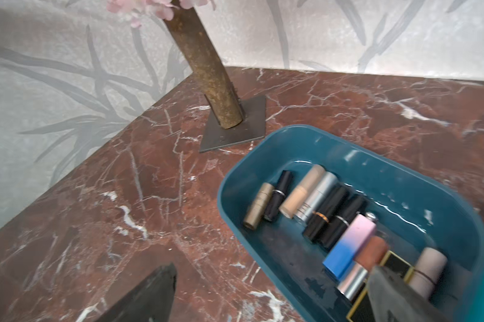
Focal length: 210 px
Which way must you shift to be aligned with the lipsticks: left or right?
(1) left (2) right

(2) right

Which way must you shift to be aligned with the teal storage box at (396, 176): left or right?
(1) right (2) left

(1) right

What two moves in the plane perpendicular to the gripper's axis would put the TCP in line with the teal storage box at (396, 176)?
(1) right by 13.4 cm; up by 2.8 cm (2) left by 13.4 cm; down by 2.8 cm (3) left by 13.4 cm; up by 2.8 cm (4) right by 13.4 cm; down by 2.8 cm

(4) right by 13.4 cm; down by 2.8 cm

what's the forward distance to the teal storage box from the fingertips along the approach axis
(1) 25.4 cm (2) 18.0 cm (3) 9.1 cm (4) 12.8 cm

(4) 12.8 cm

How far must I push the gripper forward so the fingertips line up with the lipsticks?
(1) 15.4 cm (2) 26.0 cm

(1) 15.4 cm

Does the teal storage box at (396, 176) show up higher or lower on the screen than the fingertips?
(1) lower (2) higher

(2) higher

